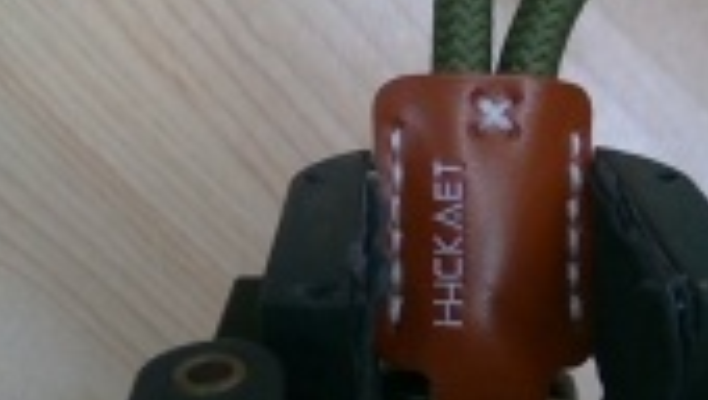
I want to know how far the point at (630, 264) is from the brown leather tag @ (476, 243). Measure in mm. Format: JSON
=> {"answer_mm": 15}
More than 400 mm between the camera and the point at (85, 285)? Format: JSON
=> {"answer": false}
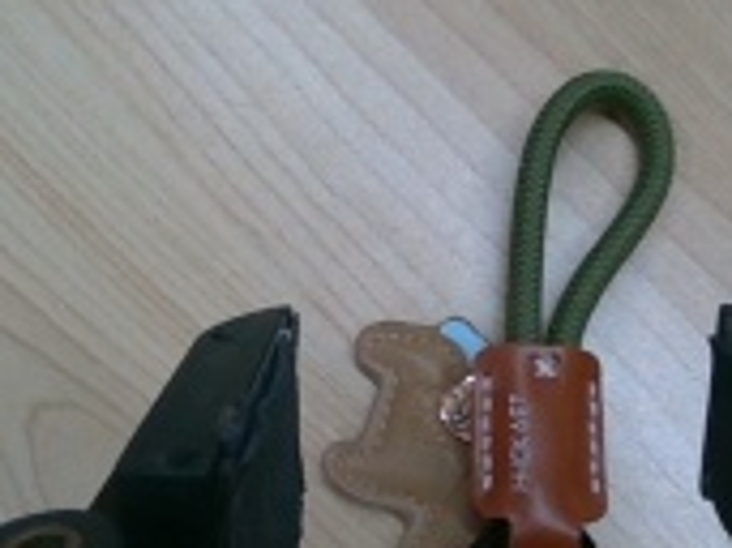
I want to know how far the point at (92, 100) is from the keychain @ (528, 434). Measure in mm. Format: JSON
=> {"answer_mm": 121}
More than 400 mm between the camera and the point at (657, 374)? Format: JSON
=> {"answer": false}
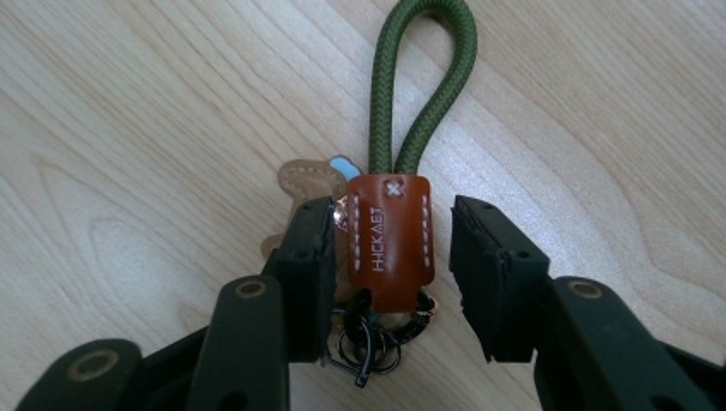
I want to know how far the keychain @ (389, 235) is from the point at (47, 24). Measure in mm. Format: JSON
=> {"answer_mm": 141}
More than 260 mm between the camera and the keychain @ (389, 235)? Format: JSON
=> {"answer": false}
